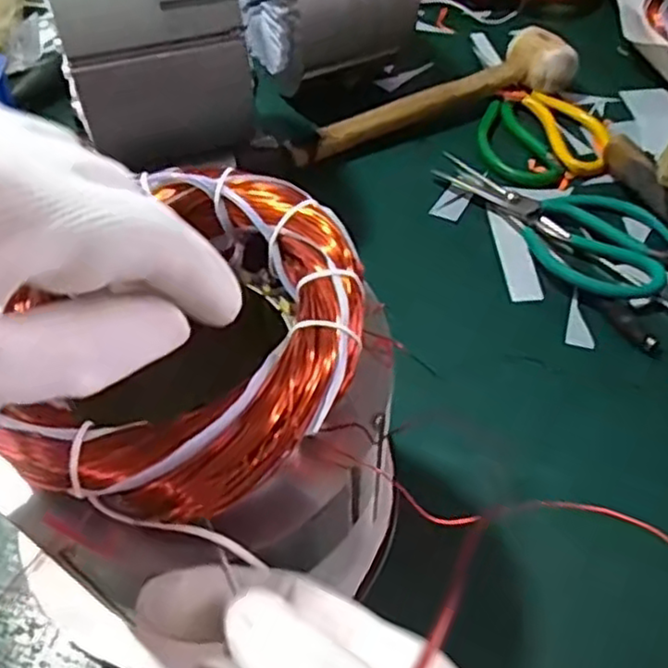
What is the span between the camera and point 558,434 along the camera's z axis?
41.3 centimetres

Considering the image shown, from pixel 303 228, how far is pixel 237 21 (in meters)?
0.21

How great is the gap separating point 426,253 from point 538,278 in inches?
3.16

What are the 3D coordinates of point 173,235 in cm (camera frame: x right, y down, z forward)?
(-4.2, -2.6, 17.8)

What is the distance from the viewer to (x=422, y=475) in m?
0.40

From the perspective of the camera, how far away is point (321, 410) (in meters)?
0.21

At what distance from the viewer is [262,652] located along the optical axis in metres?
0.18

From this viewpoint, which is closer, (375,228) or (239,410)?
(239,410)

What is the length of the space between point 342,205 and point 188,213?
27.2 centimetres

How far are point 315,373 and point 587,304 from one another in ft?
1.01

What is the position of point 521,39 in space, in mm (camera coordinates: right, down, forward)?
(161, -254, 591)

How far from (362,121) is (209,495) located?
1.384 ft

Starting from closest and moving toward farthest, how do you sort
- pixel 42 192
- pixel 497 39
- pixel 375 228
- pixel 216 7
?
pixel 42 192
pixel 216 7
pixel 375 228
pixel 497 39

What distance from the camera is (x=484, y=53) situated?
2.157ft

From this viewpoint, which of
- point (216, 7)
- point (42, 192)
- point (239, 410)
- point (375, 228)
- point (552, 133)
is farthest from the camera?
point (552, 133)

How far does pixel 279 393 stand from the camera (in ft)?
0.67

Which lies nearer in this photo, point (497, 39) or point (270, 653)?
point (270, 653)

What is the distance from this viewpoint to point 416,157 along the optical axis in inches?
22.28

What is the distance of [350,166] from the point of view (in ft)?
1.82

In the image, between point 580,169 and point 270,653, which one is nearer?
point 270,653

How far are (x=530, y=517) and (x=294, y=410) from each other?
8.46 inches

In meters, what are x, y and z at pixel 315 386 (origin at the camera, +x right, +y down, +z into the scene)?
(-0.006, 0.016, 0.210)

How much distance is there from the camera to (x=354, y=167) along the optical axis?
1.822 feet
